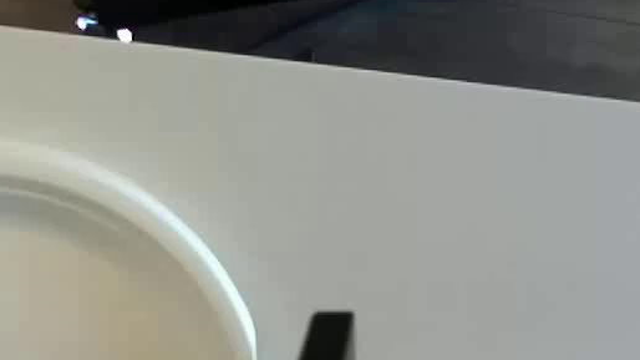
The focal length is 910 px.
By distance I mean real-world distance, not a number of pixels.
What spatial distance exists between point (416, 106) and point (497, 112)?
3.7 centimetres

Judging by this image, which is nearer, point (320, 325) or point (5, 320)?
point (320, 325)

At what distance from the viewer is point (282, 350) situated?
0.400 metres

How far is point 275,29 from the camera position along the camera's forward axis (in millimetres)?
1418

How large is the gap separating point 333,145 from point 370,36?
1.051m

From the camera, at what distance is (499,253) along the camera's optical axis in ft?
1.342

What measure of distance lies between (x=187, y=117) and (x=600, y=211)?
190mm

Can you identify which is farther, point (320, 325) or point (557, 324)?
point (557, 324)

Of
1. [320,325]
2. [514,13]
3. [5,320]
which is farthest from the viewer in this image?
[514,13]

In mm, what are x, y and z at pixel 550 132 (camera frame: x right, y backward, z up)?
(106, -411, 22)

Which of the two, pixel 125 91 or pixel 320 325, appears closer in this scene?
pixel 320 325

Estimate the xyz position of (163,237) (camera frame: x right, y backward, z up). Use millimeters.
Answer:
(-62, -375, -23)

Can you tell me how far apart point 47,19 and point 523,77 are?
27.97 inches

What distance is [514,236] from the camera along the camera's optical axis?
1.344ft

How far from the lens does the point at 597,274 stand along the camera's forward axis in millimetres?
413

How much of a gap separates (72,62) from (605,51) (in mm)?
1231

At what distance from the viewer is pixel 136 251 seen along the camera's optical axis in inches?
15.10

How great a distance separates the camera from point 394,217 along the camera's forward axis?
40.5cm

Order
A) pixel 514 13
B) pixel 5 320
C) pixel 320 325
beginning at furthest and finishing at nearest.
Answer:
1. pixel 514 13
2. pixel 5 320
3. pixel 320 325

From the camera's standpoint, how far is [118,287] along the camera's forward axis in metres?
0.390

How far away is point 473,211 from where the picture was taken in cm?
40.8

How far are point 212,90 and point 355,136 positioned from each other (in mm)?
64

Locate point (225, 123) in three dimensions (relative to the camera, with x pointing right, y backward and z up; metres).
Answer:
(-0.039, -0.398, 0.023)
